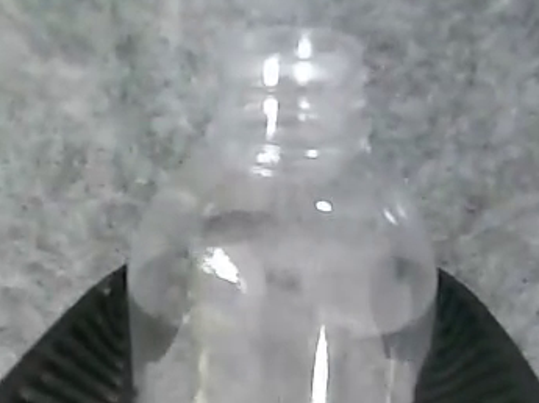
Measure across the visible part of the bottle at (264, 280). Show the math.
True size ~ 4.9 cm
Endpoints: (130, 280), (435, 280)
Size in the image = 435 - 130 = 305 px
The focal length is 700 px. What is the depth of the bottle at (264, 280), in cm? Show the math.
Depth = focal length * true size / size in the image = 700 * 4.9 / 305 = 11.2 cm
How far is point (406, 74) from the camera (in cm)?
10.8
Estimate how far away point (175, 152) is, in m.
0.11
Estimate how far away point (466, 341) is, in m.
0.10
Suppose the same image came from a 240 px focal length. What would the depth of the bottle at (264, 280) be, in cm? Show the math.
Depth = focal length * true size / size in the image = 240 * 4.9 / 305 = 3.9 cm
